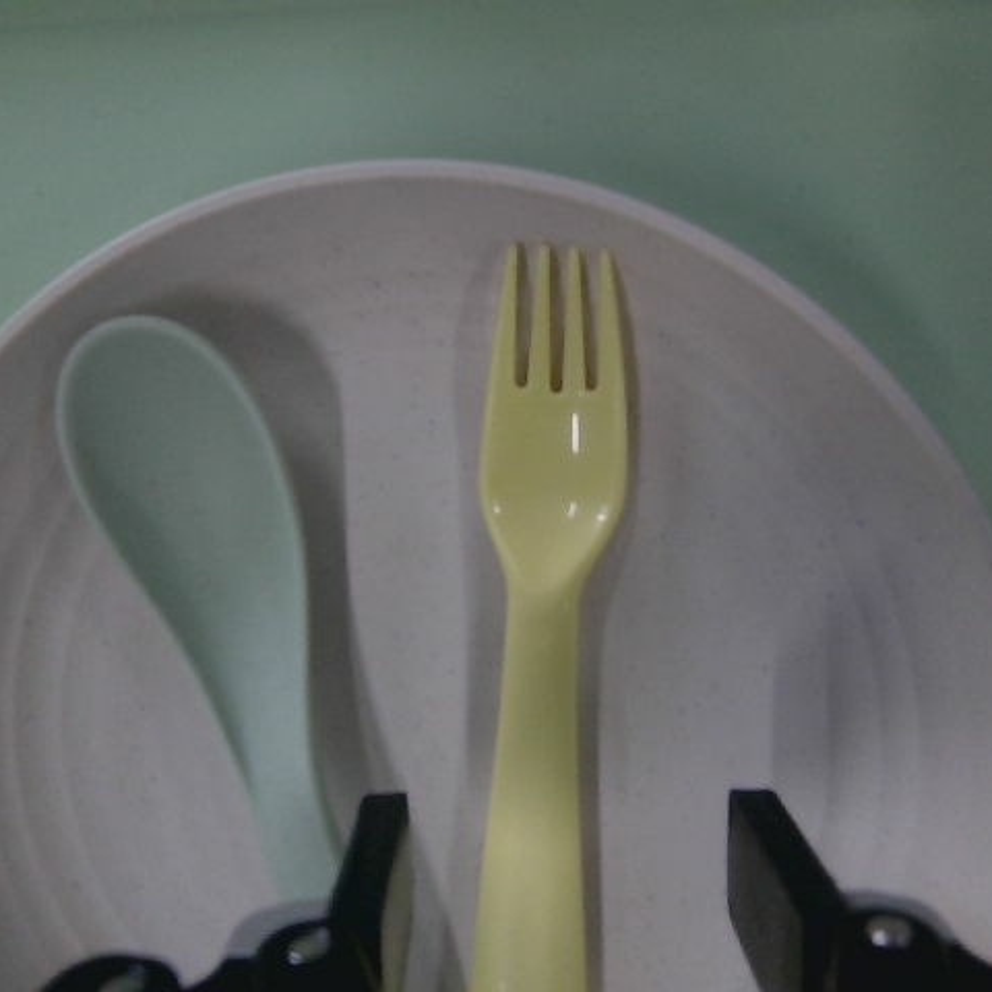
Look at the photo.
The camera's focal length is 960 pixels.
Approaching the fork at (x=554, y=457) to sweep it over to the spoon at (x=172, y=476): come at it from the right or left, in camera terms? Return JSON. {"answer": "right"}
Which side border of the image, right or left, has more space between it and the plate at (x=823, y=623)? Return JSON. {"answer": "left"}
